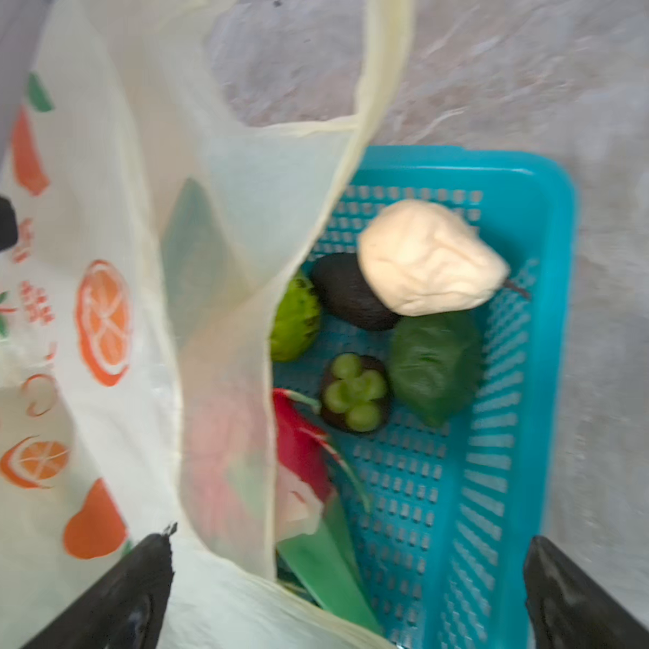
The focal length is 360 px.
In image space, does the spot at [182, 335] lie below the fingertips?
no
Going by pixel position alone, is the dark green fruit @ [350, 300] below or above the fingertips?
above
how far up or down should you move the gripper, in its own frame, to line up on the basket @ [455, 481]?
116 millimetres down
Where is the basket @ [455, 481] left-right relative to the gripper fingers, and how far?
70 millimetres to the right
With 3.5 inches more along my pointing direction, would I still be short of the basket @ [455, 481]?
yes
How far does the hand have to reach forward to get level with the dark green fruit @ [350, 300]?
194 millimetres
